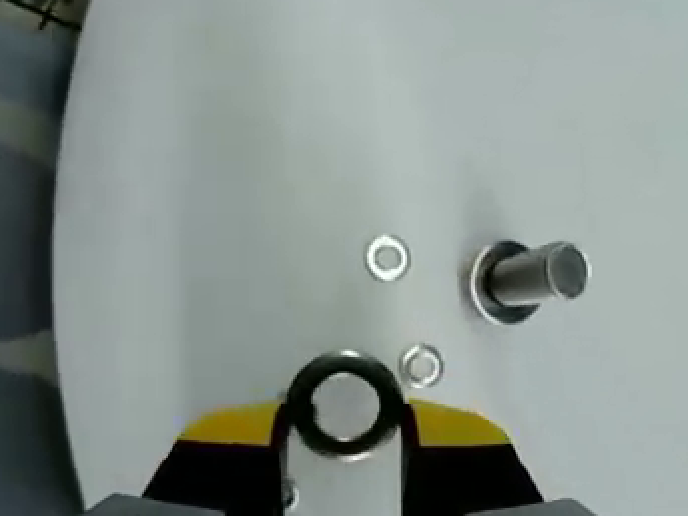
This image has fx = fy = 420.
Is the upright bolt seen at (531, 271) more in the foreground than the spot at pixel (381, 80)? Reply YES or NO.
YES
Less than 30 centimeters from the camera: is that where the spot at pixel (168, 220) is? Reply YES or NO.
YES
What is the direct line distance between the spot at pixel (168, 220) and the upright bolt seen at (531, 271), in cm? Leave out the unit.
15.8
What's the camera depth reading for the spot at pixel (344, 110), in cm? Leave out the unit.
19.5
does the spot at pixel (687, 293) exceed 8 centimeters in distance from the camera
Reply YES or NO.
YES
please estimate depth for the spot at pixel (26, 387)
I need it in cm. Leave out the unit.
17.4
